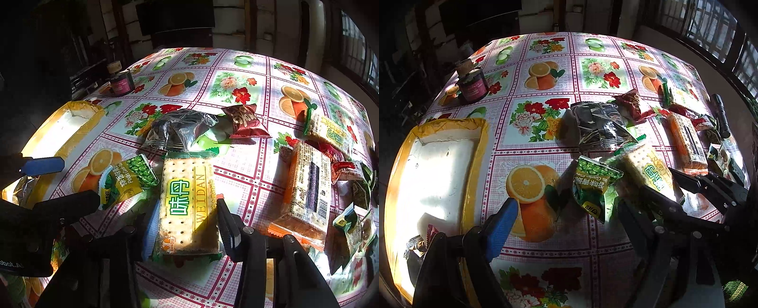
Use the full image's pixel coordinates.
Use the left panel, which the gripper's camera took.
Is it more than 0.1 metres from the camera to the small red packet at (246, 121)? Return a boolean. true
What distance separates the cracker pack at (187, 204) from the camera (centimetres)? About 11.0 centimetres.
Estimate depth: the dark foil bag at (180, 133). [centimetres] Maybe 13.7 centimetres.
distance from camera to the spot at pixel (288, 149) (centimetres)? 15.8 centimetres.
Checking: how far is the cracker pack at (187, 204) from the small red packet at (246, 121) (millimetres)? My estimate is 115 millimetres.
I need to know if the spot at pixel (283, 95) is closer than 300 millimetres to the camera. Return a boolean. true
